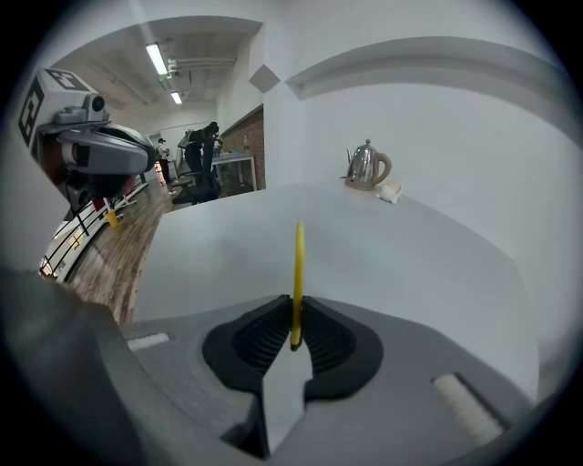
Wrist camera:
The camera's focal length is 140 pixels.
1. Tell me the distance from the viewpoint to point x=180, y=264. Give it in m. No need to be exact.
0.21 m
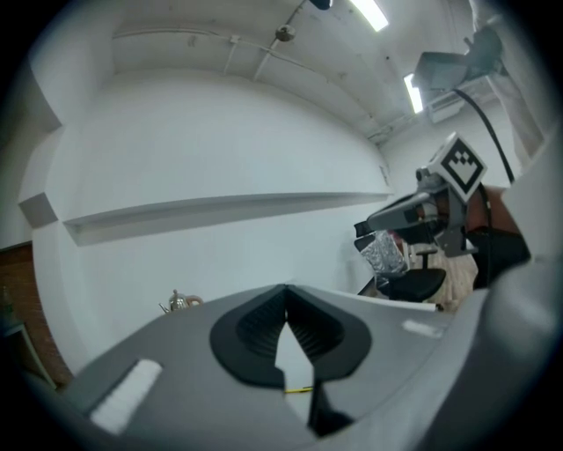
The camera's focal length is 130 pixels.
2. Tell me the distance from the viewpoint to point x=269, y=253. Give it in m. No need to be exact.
0.93 m
